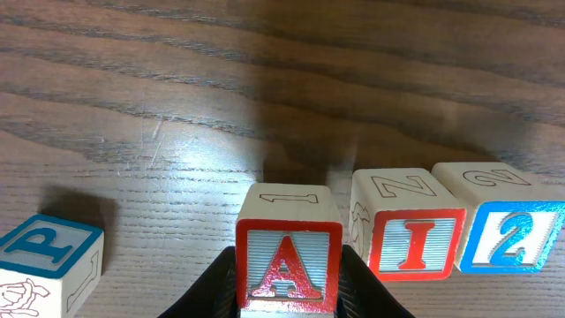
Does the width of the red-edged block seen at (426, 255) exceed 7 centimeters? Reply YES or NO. NO
